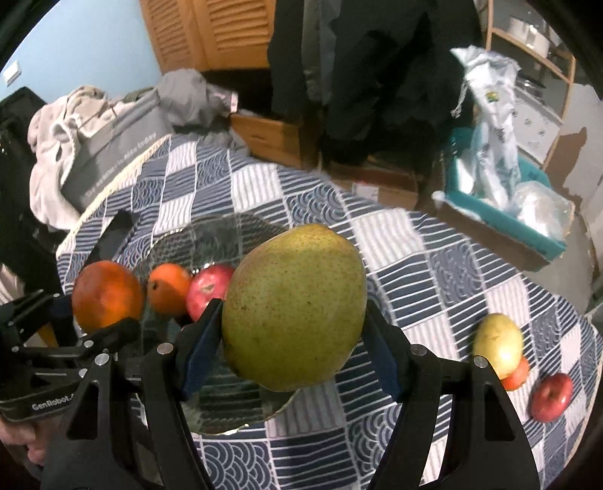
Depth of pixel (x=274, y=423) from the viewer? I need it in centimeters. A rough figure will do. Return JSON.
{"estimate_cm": 17}

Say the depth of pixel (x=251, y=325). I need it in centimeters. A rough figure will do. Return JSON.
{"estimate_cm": 8}

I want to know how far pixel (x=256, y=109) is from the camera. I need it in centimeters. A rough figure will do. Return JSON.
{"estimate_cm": 80}

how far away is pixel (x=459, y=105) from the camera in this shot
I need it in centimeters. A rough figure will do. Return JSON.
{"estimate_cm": 29}

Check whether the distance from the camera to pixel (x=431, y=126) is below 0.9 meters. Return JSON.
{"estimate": true}

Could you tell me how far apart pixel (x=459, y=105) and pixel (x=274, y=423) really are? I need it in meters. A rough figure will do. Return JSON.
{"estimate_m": 0.54}

